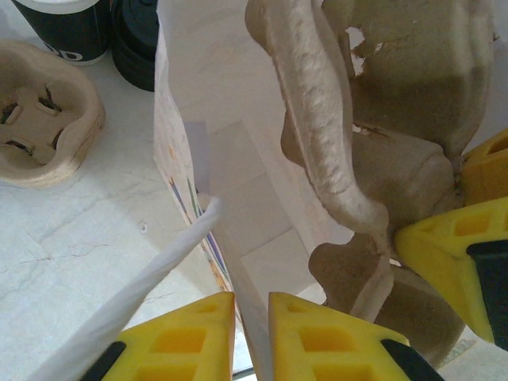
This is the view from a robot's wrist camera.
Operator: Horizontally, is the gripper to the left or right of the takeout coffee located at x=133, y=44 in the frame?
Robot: right
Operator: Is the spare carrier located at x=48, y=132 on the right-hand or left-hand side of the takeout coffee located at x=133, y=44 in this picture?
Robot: left
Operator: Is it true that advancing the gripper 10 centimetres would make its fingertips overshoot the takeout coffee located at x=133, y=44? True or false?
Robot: false
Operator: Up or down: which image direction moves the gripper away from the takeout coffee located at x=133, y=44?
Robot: down
